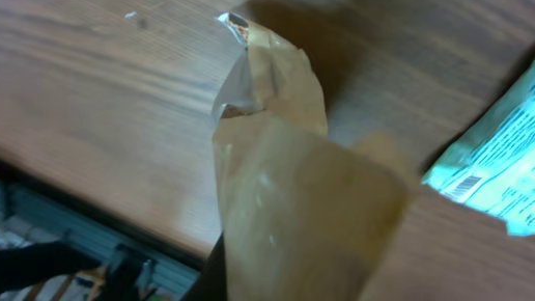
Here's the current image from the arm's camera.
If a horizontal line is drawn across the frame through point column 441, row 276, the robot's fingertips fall above it.
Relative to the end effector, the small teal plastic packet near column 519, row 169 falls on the right.
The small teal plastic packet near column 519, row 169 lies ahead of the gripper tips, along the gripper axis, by 9.2 centimetres.
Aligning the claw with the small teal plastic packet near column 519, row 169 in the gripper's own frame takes 14.7 centimetres right and 3.9 centimetres down.
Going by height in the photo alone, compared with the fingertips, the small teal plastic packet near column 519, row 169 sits higher.
